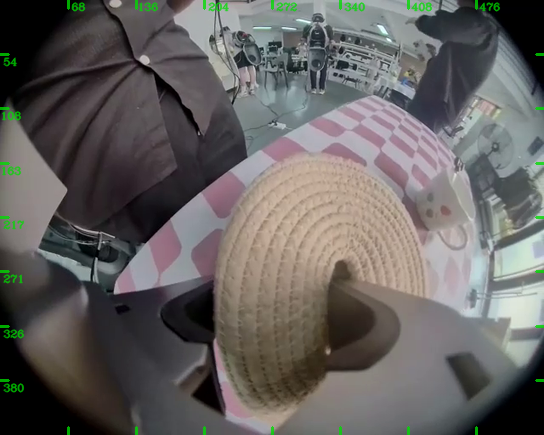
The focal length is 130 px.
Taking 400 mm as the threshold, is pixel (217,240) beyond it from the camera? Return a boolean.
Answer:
False
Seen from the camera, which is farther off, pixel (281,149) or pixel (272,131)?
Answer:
Pixel (272,131)
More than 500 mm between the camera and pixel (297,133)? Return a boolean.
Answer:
False
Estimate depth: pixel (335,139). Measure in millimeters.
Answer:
Roughly 238 mm
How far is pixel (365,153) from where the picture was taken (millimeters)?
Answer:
Roughly 219 mm
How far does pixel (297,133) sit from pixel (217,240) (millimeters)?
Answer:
Roughly 264 mm
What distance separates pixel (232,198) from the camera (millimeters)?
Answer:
Roughly 196 mm
